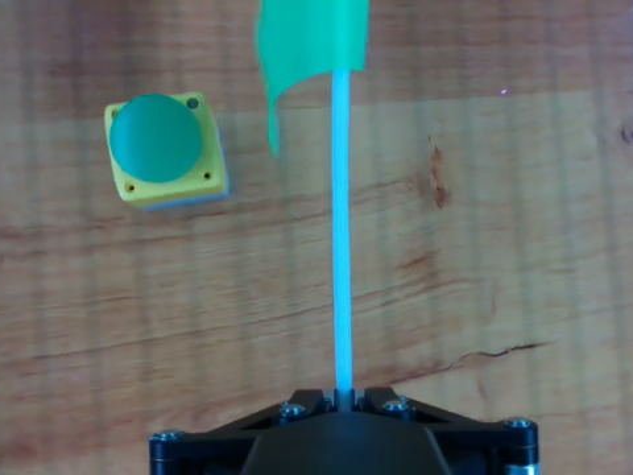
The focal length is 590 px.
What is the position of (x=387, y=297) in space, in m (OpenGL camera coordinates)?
(0.060, -0.051, -0.500)

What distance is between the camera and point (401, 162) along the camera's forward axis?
1.658 ft

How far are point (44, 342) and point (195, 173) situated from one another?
0.632 ft

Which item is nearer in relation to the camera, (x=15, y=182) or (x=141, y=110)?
(x=141, y=110)

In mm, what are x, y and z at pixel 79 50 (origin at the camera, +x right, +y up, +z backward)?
(-193, 152, -502)

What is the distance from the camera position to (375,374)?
1.629 feet

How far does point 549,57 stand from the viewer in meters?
0.51

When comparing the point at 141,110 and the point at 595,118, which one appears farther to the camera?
the point at 595,118

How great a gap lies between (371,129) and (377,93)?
32 millimetres

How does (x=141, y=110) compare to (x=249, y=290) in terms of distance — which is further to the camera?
(x=249, y=290)

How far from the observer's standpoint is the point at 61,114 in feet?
1.64

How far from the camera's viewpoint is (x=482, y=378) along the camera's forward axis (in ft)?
1.63

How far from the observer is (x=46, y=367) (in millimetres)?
487

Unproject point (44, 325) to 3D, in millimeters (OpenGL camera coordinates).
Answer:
(-217, -70, -489)

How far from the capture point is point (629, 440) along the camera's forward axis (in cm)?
49.8

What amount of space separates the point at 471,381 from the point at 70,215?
358 millimetres

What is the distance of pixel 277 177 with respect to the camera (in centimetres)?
50.2

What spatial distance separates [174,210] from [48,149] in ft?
0.36

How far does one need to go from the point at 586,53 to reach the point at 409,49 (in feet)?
0.51

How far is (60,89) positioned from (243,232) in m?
0.19

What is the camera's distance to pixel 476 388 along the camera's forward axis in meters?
0.50
